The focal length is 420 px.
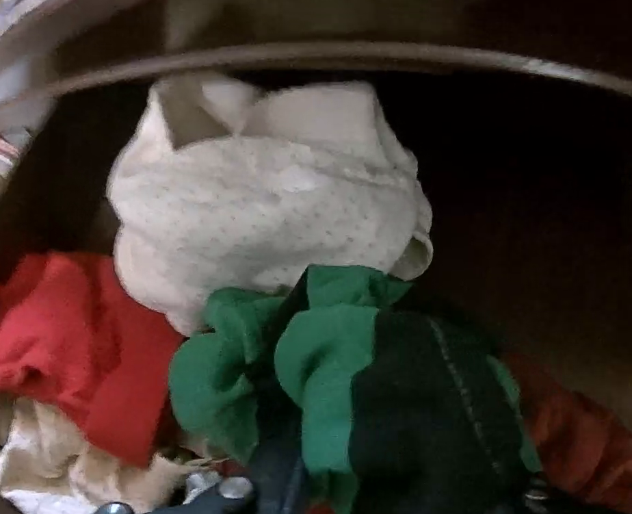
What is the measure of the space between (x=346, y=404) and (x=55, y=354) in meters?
0.124

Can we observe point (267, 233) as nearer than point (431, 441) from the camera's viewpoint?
No

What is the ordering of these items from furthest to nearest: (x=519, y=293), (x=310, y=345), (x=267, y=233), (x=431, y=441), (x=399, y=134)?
(x=399, y=134)
(x=519, y=293)
(x=267, y=233)
(x=310, y=345)
(x=431, y=441)

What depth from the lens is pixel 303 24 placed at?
0.089m

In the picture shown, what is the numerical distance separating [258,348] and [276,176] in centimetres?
5.2

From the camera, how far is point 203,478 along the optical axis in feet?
0.475

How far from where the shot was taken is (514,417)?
0.261 ft

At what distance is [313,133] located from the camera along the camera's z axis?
14.2 cm

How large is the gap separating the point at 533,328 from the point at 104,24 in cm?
18.5

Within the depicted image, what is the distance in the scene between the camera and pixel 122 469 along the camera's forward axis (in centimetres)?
14.3

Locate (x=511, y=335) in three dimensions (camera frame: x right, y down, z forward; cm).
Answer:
(7.4, 2.9, 14.5)

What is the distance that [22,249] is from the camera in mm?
217

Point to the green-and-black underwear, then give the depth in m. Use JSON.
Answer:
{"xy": [377, 376], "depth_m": 0.086}

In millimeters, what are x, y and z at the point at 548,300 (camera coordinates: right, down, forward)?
(90, 15, 145)

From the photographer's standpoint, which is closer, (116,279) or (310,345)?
(310,345)

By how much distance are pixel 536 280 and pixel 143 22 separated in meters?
0.166

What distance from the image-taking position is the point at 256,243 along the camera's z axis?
126mm

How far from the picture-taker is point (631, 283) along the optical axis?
0.440ft
